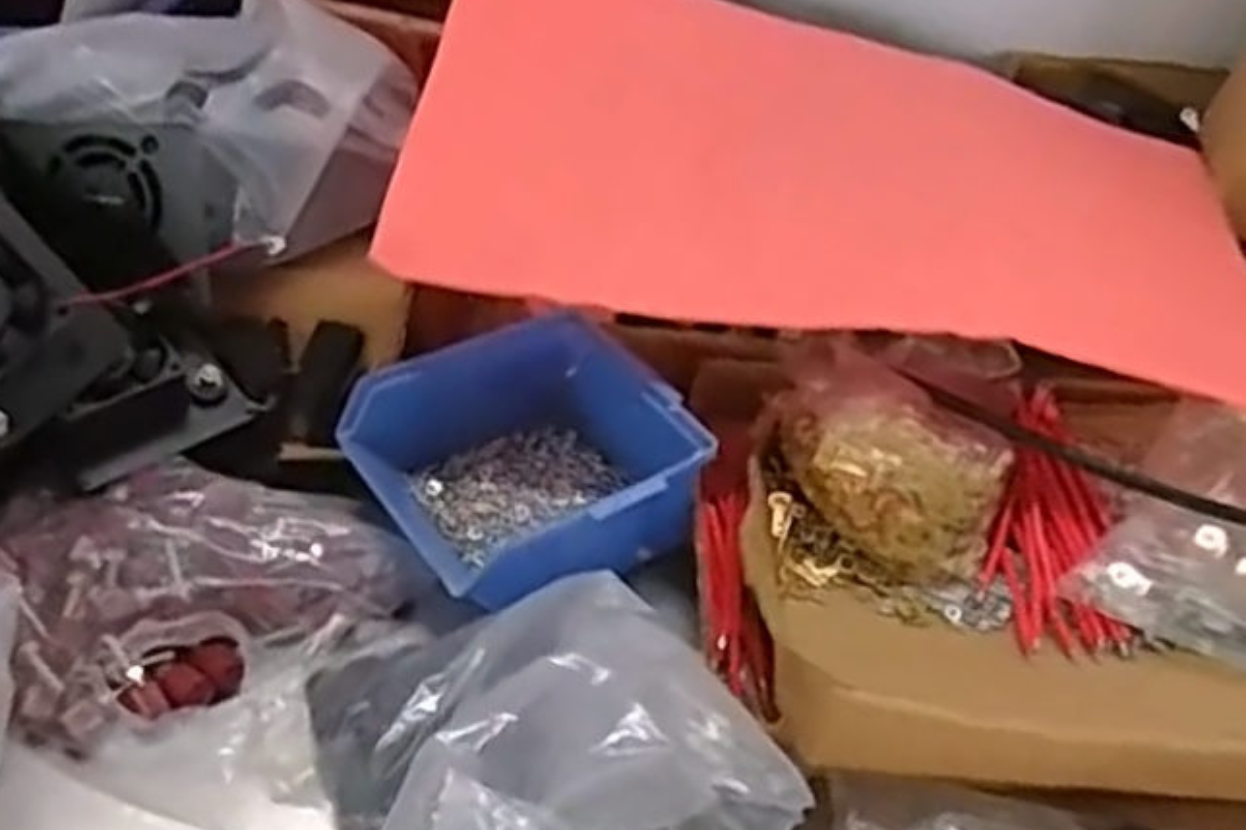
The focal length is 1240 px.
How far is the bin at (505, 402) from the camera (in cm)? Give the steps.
Edges: (384, 513), (685, 408)
Physical size ~ 14.6 cm
Size in the image = sqrt((685 - 384)**2 + (513 - 408)**2) = 319 px
Distance from the camera = focal length * physical size / size in the image = 1240 * 14.6 / 319 = 56.8 cm
